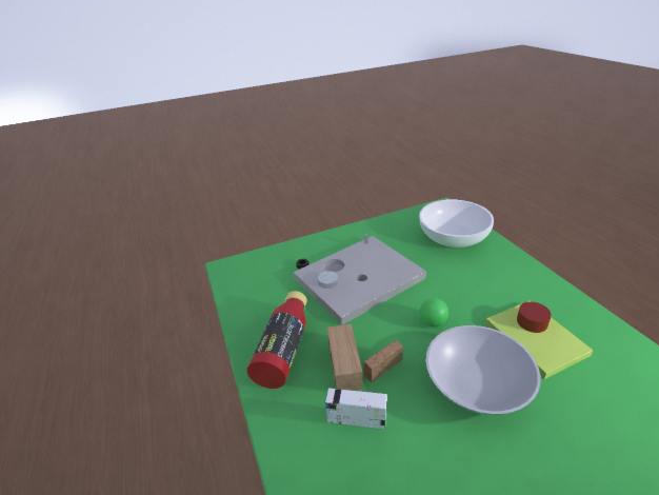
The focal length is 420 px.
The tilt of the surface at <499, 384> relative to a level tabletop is 0 degrees.
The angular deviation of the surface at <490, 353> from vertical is 51 degrees.
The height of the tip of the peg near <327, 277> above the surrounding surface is 10 millimetres.
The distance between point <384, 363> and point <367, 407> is 79 millimetres.
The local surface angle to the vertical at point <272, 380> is 0 degrees.
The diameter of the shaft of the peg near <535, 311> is 40 millimetres.
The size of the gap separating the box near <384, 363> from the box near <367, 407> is 41 millimetres.
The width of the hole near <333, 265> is 36 millimetres.
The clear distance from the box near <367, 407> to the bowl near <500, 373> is 57 millimetres.
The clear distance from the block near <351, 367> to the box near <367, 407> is 22 millimetres.
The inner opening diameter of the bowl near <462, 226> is 121 millimetres.
